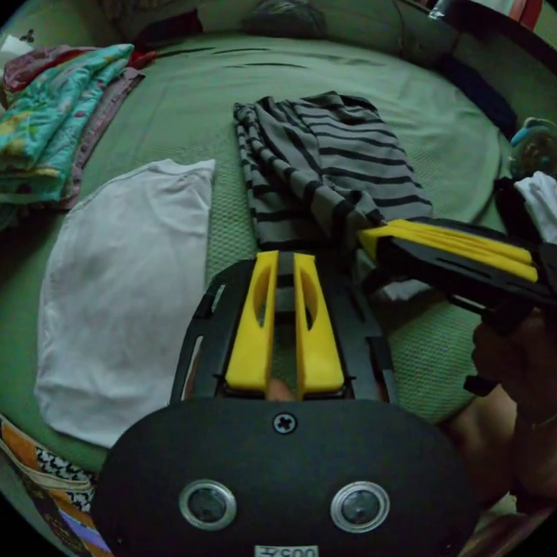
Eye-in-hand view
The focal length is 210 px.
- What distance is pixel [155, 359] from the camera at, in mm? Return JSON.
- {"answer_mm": 193}
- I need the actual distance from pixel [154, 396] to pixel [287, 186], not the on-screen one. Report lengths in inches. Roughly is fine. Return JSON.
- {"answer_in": 11}
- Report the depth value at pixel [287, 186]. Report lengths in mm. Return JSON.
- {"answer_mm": 205}
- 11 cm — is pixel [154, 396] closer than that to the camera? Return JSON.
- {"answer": false}
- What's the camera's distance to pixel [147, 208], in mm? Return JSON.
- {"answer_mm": 226}
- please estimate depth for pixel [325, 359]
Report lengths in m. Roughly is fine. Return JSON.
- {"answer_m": 0.07}
